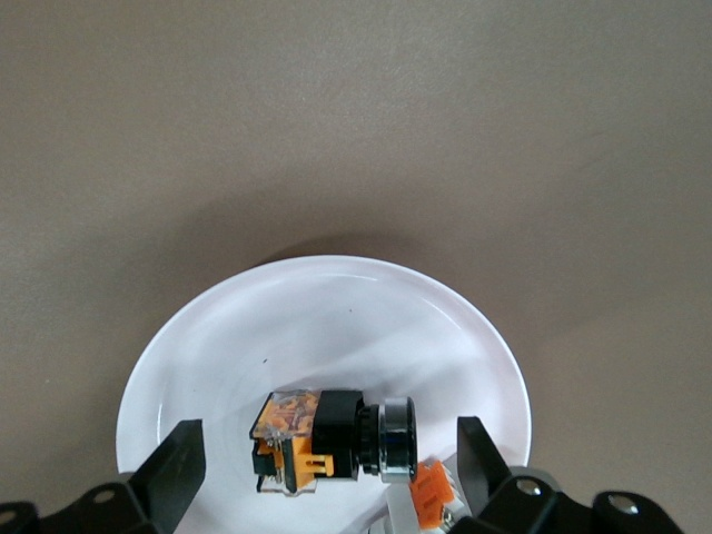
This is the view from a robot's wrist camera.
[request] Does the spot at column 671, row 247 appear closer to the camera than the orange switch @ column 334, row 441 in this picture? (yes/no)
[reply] no
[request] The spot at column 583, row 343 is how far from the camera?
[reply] about 8.3 in
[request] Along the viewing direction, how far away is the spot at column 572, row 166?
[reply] about 7.5 in
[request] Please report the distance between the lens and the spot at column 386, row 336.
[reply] about 7.8 in
